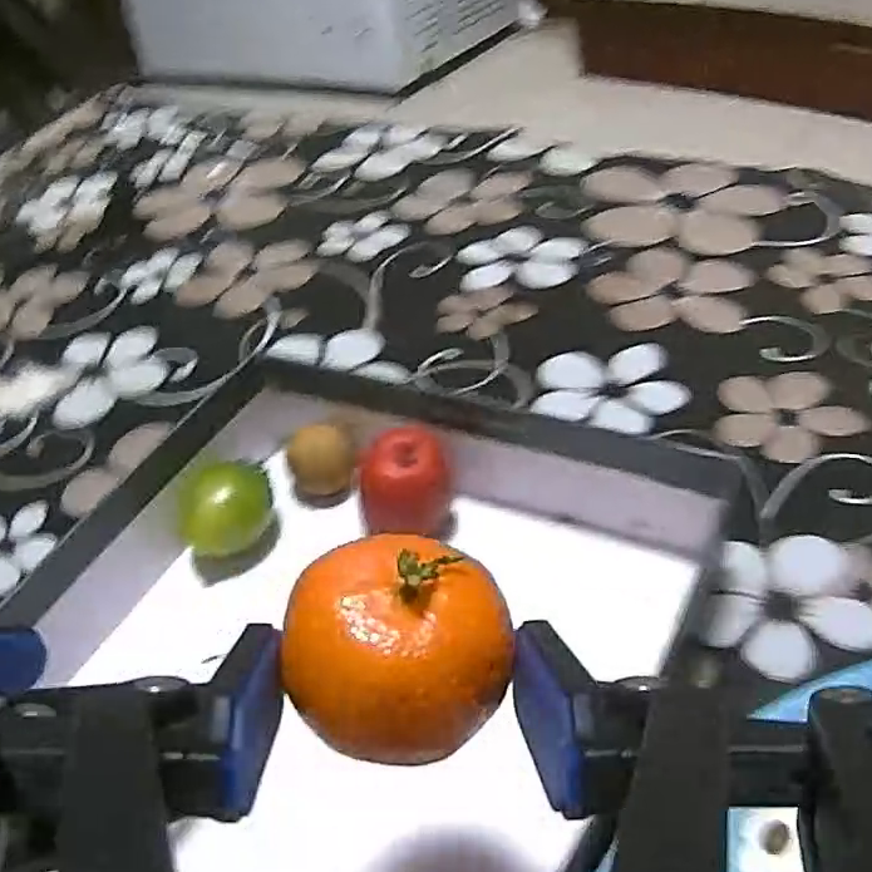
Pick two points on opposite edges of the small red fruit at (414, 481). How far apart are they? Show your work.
True size ≈ 2.8 cm
Endpoints: (359, 481), (451, 481)
Size in the image = 451 - 359 = 92 px
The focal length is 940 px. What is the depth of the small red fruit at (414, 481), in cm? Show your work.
Depth = focal length * true size / size in the image = 940 * 2.8 / 92 = 28.6 cm
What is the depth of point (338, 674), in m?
0.129
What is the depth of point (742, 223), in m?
0.437
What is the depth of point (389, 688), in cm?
12.6
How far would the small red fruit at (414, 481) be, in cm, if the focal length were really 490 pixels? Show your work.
Depth = focal length * true size / size in the image = 490 * 2.8 / 92 = 14.9 cm
